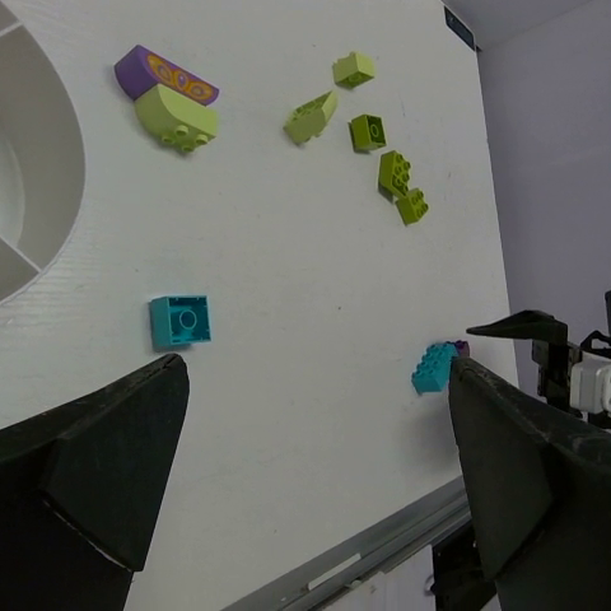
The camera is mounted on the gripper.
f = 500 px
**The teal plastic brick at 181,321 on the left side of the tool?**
Yes.

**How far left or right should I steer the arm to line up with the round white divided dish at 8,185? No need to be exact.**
Left by 157 millimeters.

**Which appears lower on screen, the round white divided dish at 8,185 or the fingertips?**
The fingertips.

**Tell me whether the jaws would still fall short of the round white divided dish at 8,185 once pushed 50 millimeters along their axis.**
Yes.

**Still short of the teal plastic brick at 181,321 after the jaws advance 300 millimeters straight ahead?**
No.

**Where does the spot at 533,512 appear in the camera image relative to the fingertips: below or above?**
Below.

